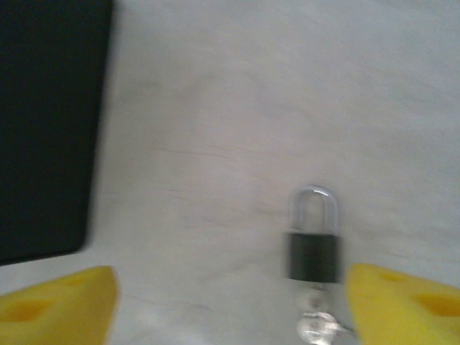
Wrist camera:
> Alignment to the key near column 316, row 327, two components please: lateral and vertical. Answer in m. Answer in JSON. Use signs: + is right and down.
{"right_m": 0.055, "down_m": 0.091}
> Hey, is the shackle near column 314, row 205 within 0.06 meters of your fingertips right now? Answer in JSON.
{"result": false}
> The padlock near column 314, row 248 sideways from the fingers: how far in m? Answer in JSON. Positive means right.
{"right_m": 0.051}
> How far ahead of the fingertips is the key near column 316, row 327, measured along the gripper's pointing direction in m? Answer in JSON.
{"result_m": 0.047}
